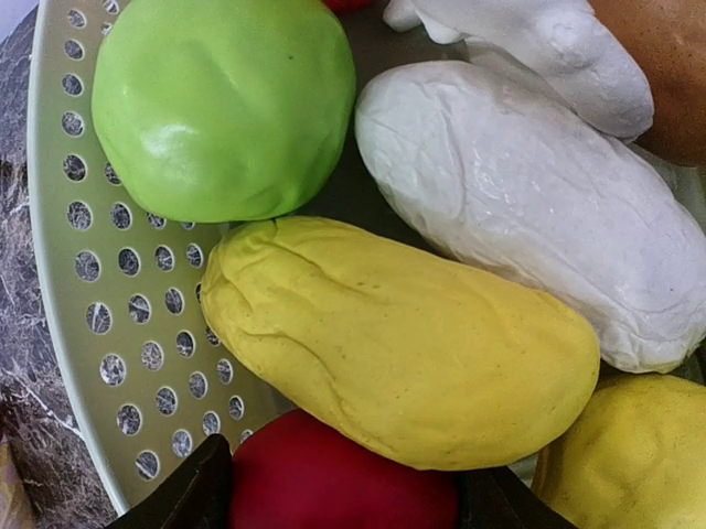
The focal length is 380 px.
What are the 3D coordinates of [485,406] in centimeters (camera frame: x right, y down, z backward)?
(2.5, 2.5, -6.1)

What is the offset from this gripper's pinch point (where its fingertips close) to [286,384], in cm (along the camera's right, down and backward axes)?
(-1.3, -2.5, 1.1)

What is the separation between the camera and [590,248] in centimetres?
6.9

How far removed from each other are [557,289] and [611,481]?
49mm

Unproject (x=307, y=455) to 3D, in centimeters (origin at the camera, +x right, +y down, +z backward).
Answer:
(-0.8, 4.4, -7.9)

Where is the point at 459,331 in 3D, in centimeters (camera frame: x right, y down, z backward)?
(2.1, 1.2, -6.6)

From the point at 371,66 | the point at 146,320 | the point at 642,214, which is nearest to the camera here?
the point at 642,214

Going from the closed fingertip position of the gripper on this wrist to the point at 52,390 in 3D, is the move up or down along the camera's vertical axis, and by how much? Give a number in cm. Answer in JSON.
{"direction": "down", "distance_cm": 4.2}

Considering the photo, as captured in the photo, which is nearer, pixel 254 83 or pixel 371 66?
pixel 254 83

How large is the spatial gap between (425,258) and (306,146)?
0.038 metres

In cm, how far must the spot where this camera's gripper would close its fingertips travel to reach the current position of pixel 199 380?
5.2

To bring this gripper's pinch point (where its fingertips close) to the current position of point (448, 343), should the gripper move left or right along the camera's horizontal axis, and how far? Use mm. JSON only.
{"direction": "right", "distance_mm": 19}

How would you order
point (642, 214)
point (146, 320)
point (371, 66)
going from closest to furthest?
point (642, 214)
point (146, 320)
point (371, 66)

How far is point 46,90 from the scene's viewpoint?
79 millimetres

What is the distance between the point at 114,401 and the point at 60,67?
0.332 ft

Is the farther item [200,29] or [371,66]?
[371,66]

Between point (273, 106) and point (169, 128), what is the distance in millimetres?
23

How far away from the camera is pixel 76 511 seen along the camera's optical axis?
0.751 ft

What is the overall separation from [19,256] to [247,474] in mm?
269

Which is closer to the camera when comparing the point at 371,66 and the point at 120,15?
the point at 120,15

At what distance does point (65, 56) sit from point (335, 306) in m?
0.114

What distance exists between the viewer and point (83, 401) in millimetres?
78

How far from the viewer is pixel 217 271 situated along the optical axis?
3.98 inches

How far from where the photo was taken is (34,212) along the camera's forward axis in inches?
3.02

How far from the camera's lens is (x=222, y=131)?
7.5cm

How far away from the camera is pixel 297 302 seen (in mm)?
83

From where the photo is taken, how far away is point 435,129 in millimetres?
82
